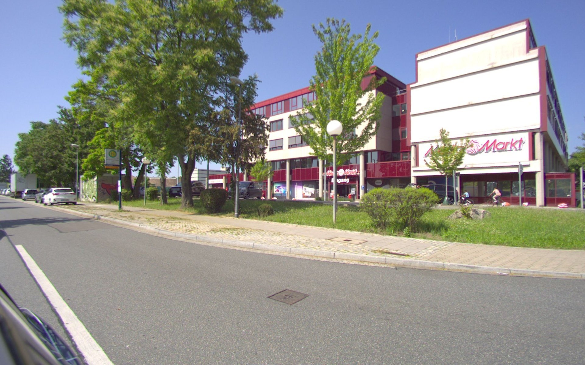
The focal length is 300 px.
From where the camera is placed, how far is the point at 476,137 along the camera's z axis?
111ft

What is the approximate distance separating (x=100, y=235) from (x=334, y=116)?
8835mm

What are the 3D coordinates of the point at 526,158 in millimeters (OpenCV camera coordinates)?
(24075, -2229, 30607)

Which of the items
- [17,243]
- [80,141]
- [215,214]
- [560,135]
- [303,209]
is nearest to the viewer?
[17,243]

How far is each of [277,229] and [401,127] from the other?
39.7 m

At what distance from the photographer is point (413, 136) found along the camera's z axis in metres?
38.7

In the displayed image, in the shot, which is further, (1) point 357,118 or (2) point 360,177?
(2) point 360,177

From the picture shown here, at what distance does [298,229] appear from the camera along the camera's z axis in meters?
9.76

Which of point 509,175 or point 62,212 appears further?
point 509,175

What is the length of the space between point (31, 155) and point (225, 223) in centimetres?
4329

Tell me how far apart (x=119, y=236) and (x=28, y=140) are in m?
49.2

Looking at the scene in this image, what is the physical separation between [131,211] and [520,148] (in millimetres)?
35904

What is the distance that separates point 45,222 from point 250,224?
31.5ft

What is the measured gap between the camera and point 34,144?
41.0m

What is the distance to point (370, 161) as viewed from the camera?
43.8 meters

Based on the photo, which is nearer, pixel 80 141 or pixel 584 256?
pixel 584 256

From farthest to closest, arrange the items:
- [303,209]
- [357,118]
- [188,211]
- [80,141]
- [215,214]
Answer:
[80,141], [188,211], [215,214], [303,209], [357,118]

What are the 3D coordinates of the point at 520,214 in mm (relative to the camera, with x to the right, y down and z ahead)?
(8520, 1183, 11156)

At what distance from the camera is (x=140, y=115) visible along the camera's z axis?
1462 cm

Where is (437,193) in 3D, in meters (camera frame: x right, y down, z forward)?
(4.14, 0.33, 8.45)

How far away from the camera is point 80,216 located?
16.4 m

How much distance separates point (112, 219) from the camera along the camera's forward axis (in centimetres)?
1296

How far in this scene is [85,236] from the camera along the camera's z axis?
910 cm
